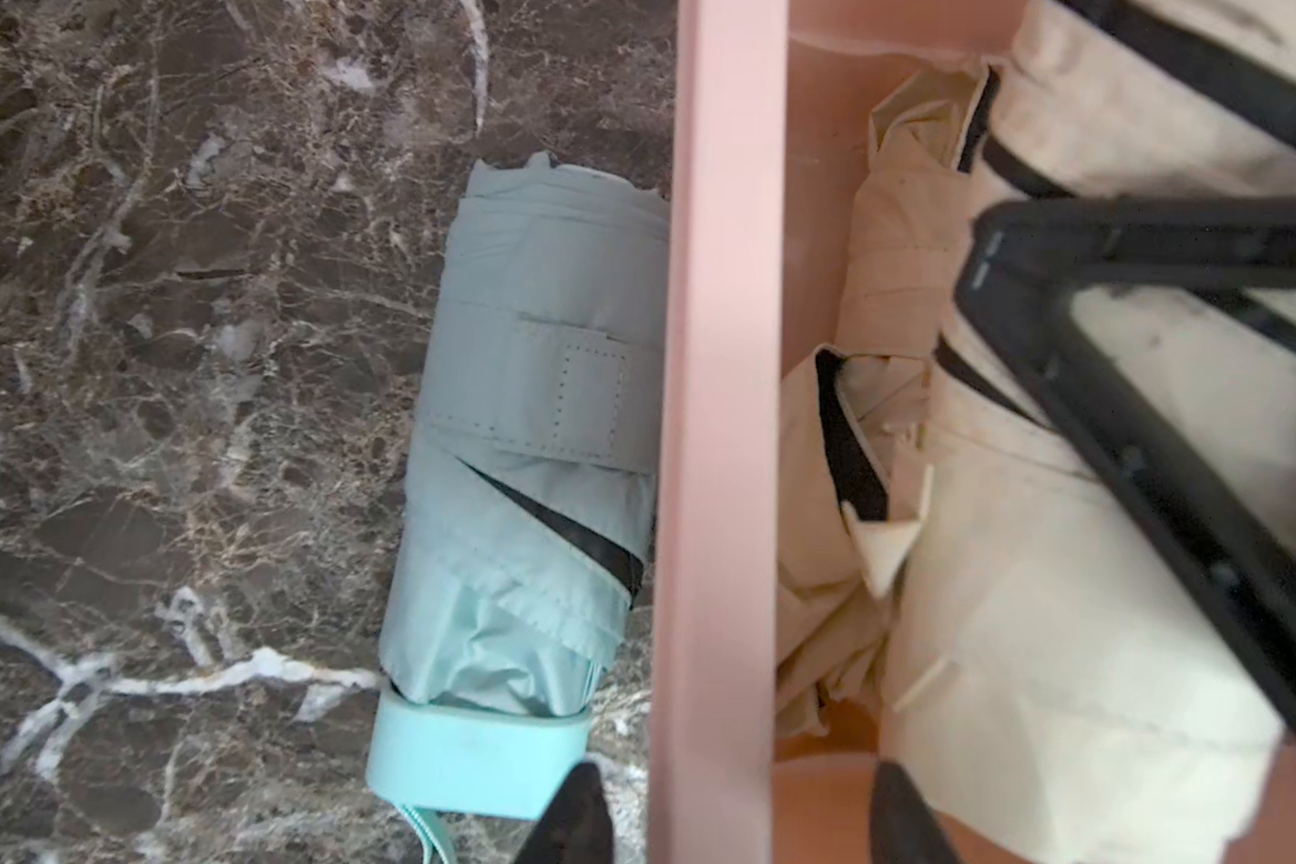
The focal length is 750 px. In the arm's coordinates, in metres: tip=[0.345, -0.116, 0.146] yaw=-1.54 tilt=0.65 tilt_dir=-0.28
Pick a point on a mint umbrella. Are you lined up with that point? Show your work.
Mint umbrella: at (526, 432)
Where the gripper would land, going straight down: (738, 801)
Gap right in the image: about -0.031 m
Gap up in the image: about 0.051 m
Image right, in the arm's axes = (cos(yaw), sin(yaw)) = (cos(-1.54), sin(-1.54)) = (0.031, -1.000)
Image up, in the arm's axes = (-sin(yaw), cos(yaw)) = (1.000, 0.031)
Move = gap right * image right + gap up * image up = -0.031 * (0.031, -1.000) + 0.051 * (1.000, 0.031) = (0.050, 0.033) m
New position = tip + move = (0.345, -0.116) + (0.050, 0.033) = (0.395, -0.083) m
Length of the move = sqrt(0.050^2 + 0.033^2) = 0.060 m
Lined up (within 0.02 m)? 0.060 >= 0.02, so no
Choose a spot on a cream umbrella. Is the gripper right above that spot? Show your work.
Cream umbrella: at (1196, 97)
Where the gripper would land, going straight down: (738, 801)
Gap right in the image: about 0.052 m
Gap up in the image: about 0.081 m
Image right, in the arm's axes = (cos(yaw), sin(yaw)) = (cos(-1.54), sin(-1.54)) = (0.031, -1.000)
Image up, in the arm's axes = (-sin(yaw), cos(yaw)) = (1.000, 0.031)
Move = gap right * image right + gap up * image up = 0.052 * (0.031, -1.000) + 0.081 * (1.000, 0.031) = (0.083, -0.049) m
New position = tip + move = (0.345, -0.116) + (0.083, -0.049) = (0.428, -0.165) m
Length of the move = sqrt(0.083^2 + (-0.049)^2) = 0.096 m
Lined up (within 0.02 m)? 0.096 >= 0.02, so no
